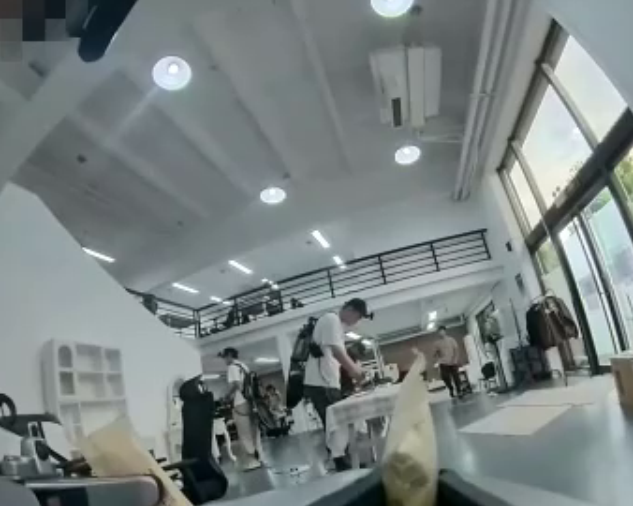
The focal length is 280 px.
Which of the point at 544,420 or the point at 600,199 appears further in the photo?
the point at 600,199

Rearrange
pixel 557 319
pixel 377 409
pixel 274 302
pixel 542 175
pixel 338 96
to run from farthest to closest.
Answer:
1. pixel 274 302
2. pixel 338 96
3. pixel 542 175
4. pixel 557 319
5. pixel 377 409

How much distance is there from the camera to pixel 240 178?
21.456ft

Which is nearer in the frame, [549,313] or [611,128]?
[611,128]

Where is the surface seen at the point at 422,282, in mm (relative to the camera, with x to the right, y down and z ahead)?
(2100, 529, 5440)

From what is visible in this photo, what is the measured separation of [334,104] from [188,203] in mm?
3854

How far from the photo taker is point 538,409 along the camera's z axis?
80.70 inches

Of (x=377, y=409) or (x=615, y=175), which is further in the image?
(x=615, y=175)

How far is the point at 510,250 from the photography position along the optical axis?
4.422 meters

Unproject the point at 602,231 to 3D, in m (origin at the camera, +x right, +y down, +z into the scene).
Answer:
(3.212, -0.507, 2.281)

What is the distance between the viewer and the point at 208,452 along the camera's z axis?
1522 mm

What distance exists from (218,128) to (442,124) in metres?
4.128

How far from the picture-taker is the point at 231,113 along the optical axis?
5223mm

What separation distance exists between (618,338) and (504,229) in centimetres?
300.0

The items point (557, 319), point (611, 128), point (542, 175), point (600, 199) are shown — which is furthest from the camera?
point (542, 175)

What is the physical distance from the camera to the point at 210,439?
1.590m

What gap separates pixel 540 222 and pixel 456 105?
271.1 centimetres

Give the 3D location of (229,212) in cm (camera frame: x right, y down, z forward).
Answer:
(-213.4, -101.1, 741.4)

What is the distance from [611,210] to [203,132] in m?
6.401

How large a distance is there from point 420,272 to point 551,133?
11.951ft

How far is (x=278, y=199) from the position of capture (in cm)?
599.0

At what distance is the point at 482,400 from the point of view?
11.722ft

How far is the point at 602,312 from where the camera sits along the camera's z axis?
230.9cm
